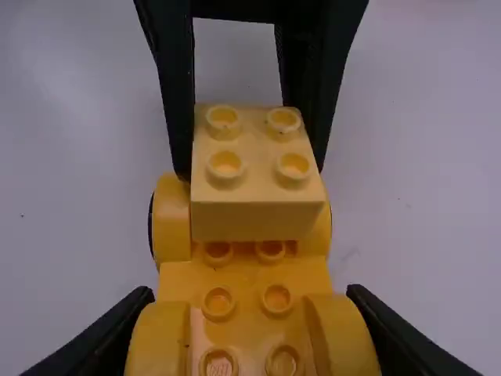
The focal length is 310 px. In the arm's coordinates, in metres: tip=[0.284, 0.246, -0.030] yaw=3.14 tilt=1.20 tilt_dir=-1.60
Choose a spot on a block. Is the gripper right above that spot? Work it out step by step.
Block: at (258, 189)
Going straight down, the gripper lands at: (253, 304)
Error right in the image ≈ -0.001 m
Error up in the image ≈ 0.013 m
Image right, in the arm's axes = (cos(yaw), sin(yaw)) = (cos(3.14), sin(3.14)) = (-1.000, 0.002)
Image up, in the arm's axes = (-sin(yaw), cos(yaw)) = (-0.002, -1.000)
Move = error right × image right + error up × image up = -0.001 × (-1.000, 0.002) + 0.013 × (-0.002, -1.000) = (0.001, -0.013) m
Target = tip + move = (0.284, 0.246) + (0.001, -0.013) = (0.285, 0.233) m
Distance to move = √(0.001² + (-0.013)²) = 0.013 m
Lined up (within 0.02 m)? 0.013 < 0.02, so yes
